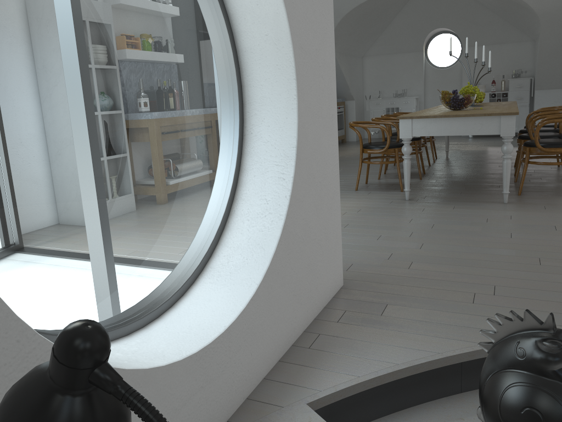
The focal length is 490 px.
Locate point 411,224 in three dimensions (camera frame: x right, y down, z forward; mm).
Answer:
(1023, 219, 3802)

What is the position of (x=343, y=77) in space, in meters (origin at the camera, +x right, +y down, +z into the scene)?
(1.31, -2.48, 10.14)

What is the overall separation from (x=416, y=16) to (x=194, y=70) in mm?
27052

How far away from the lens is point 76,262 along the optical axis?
59.6 feet

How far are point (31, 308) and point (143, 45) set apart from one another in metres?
22.7

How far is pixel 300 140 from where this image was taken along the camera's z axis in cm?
206

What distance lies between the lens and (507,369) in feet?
4.58

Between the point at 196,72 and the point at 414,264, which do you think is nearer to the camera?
the point at 414,264

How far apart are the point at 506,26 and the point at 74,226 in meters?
16.3

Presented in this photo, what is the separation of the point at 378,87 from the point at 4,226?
33319 millimetres

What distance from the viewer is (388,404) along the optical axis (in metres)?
1.82

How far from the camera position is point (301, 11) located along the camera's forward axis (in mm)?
2033

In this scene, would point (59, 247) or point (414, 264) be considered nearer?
point (414, 264)

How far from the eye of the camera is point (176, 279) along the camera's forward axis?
57.1 feet

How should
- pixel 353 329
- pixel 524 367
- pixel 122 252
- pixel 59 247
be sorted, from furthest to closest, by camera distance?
pixel 122 252
pixel 59 247
pixel 353 329
pixel 524 367

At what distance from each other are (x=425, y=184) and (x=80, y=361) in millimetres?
5161

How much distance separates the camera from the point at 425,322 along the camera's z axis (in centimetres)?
218

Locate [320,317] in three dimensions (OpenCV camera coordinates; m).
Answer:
(0.18, 0.57, 2.28)

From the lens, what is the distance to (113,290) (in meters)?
17.3

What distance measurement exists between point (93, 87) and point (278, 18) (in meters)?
45.4

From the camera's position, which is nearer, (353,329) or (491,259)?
(353,329)

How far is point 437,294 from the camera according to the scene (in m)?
2.46

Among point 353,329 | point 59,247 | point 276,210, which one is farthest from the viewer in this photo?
point 59,247
